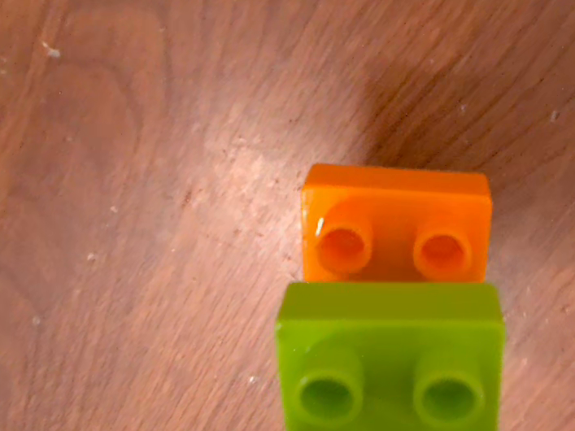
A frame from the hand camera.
depth reading for pixel (x=498, y=205): 11.5 centimetres.
the orange brick near (x=395, y=223) depth from viewpoint: 9.1 centimetres.
lens-to-pixel (x=372, y=150) distance: 11.7 centimetres.
3D distance between the orange brick near (x=395, y=223) and pixel (x=270, y=164): 4.1 centimetres.
camera range to pixel (x=508, y=402): 13.6 centimetres.
